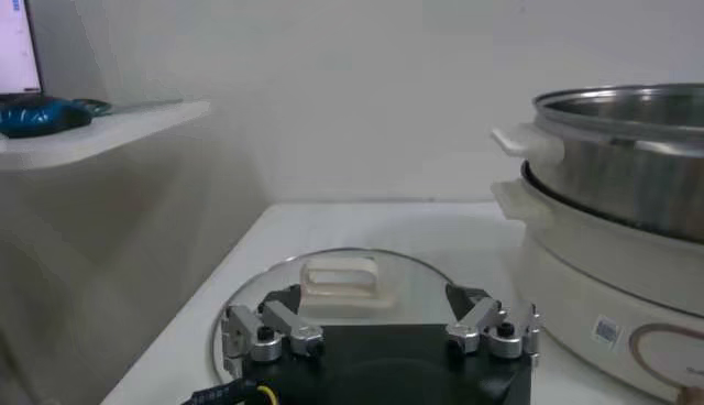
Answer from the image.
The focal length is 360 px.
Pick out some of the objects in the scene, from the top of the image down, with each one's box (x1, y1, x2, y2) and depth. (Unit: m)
1. stainless steel steamer pot: [492, 84, 704, 243]; 0.245 m
2. blue computer mouse: [0, 95, 94, 139]; 0.358 m
3. white shelf: [0, 101, 210, 171]; 0.363 m
4. white electric cooker: [493, 166, 704, 401]; 0.273 m
5. glass pot lid: [212, 248, 457, 382]; 0.388 m

